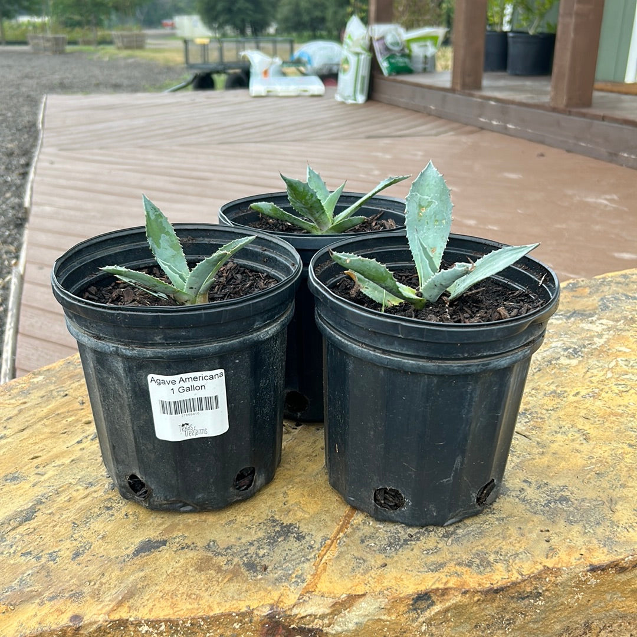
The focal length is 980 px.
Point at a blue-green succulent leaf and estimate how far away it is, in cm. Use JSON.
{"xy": [427, 220], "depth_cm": 68.7}
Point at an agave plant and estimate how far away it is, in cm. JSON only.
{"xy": [426, 251], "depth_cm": 67.8}
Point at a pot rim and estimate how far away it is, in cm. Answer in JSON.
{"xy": [432, 324], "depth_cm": 58.6}
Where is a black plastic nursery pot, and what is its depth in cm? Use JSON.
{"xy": [423, 392], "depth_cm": 61.4}
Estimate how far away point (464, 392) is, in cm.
61.5
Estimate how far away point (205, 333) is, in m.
0.61
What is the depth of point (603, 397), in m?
0.82
